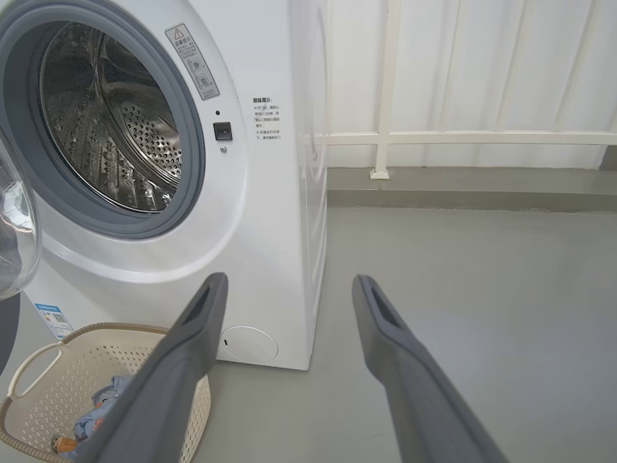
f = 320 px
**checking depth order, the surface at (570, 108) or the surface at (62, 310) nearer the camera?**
The surface at (62, 310) is nearer the lens.

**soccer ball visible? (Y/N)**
N.

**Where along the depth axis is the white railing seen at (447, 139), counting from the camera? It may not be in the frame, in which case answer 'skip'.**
1.15 m from the camera.

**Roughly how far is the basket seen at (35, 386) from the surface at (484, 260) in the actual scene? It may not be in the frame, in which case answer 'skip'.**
About 1.03 m, straight-line.

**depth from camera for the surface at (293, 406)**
0.55 m.

